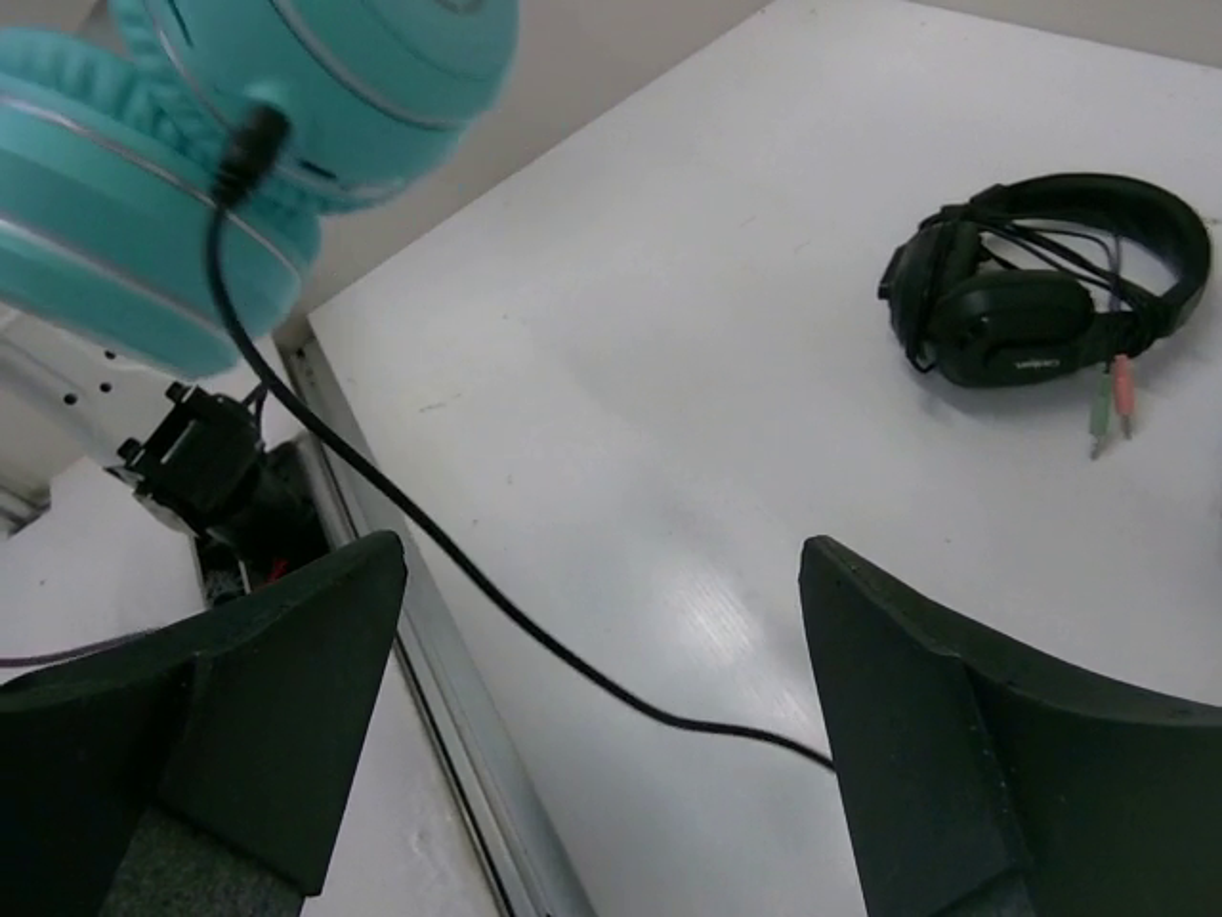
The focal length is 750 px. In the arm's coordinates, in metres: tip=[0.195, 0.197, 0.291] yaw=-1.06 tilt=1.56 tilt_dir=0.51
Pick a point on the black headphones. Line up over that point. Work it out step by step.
Black headphones: pixel (1041, 287)
Spot straight below the gripper: (810, 849)
Error right in the picture ≈ 0.176 m
Error up in the picture ≈ 0.251 m
Picture right, in the arm's axes = (cos(yaw), sin(yaw)) = (cos(-1.06), sin(-1.06)) = (0.489, -0.872)
Picture up, in the arm's axes = (-sin(yaw), cos(yaw)) = (0.872, 0.489)
Move = error right × picture right + error up × picture up = 0.176 × (0.489, -0.872) + 0.251 × (0.872, 0.489) = (0.305, -0.031) m
Target = tip + move = (0.195, 0.197) + (0.305, -0.031) = (0.500, 0.166) m
Length of the move = √(0.305² + (-0.031)²) = 0.307 m
Lined up to begin with (within 0.02 m)? 0.307 ≥ 0.02, so no
